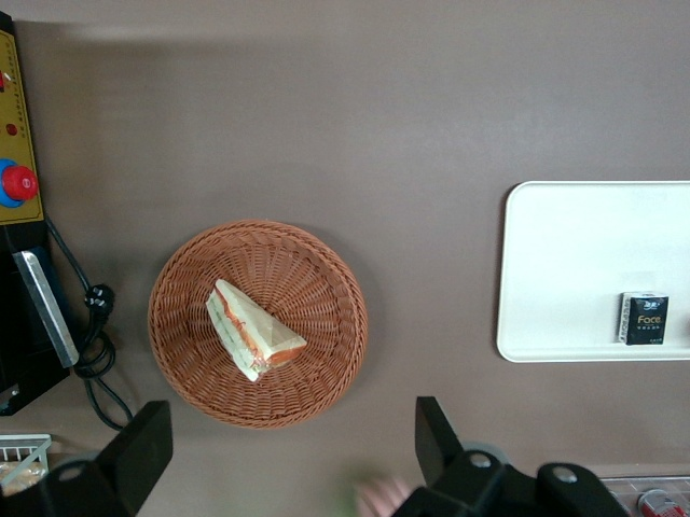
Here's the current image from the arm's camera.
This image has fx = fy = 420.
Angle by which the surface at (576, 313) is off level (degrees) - 0 degrees
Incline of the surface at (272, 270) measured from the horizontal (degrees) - 4 degrees
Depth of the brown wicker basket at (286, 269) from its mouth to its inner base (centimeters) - 4.9 centimeters
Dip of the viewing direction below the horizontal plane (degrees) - 81 degrees
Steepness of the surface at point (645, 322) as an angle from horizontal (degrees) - 3 degrees
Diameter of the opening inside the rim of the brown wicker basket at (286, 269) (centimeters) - 27.4 centimeters
